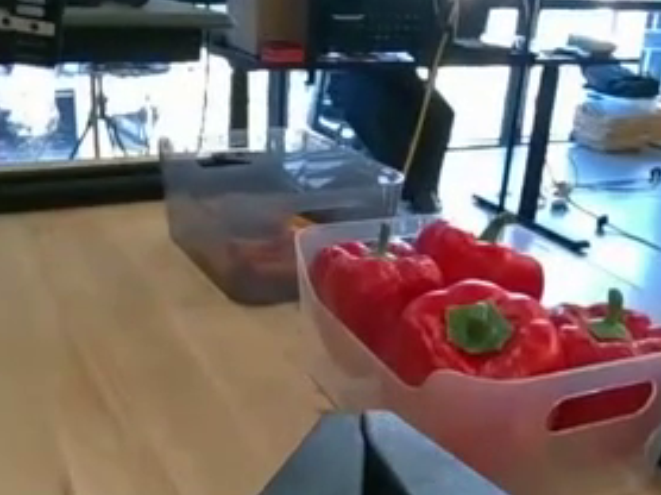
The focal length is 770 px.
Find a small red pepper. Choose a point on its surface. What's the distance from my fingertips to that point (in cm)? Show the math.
Where the fingertips would meet: at (371, 443), depth ≈ 10.9 cm
Small red pepper: at (476, 329), depth ≈ 33.5 cm
Forward = object depth - fingertip depth = 33.5 - 10.9 = 22.6 cm
Right of the fingertips ≈ 6.8 cm
Down from the fingertips ≈ -1.1 cm
Straight-line distance = √(forward² + right² + down²) = √(22.6² + 6.8² + (-1.1)²) = 23.6 cm
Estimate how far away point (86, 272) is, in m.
0.589
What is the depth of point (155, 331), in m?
0.501
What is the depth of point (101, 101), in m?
3.241
